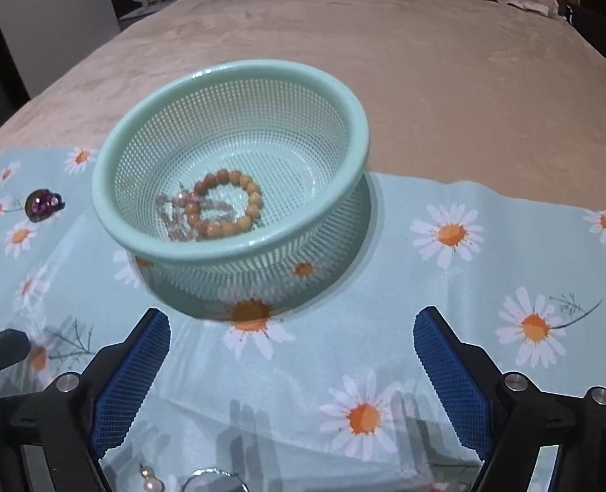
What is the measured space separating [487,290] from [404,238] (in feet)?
0.244

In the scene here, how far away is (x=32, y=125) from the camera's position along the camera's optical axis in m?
0.488

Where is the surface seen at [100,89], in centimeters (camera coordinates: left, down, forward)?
(38.6, -29.4, 52.2)

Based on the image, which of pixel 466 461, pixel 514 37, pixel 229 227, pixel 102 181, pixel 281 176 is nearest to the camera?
pixel 466 461

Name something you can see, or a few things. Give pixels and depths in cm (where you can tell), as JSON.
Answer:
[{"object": "orange bead bracelet", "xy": [232, 183]}, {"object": "mint mesh basket", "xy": [120, 140]}, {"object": "pink bead necklace", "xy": [176, 212]}, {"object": "iridescent round trinket", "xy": [42, 203], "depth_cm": 30.9}]

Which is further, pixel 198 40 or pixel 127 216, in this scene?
pixel 198 40

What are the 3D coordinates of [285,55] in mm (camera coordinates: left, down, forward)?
(25, -304, 488)

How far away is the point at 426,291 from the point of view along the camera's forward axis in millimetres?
223

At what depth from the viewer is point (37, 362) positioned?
206 mm

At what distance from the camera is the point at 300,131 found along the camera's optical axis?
1.010 ft

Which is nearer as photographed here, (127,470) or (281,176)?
(127,470)

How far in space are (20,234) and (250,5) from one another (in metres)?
0.853

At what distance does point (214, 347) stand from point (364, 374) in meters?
0.098

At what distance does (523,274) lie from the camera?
218 mm

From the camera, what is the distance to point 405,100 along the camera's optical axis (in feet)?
1.234

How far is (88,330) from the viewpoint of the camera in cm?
22.4

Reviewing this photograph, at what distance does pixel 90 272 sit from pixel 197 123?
0.563ft

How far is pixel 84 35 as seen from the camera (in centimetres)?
144.1
